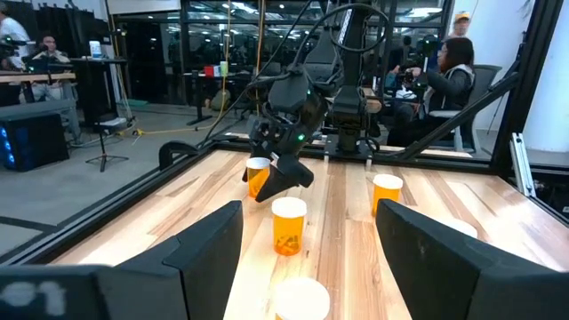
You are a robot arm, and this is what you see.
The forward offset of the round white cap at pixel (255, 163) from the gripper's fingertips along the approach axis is 398 mm.
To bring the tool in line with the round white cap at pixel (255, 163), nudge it left.
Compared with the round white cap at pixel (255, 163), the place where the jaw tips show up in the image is lower.
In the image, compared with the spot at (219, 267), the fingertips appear higher.
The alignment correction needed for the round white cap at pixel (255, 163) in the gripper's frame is 68 mm left and 124 mm down.
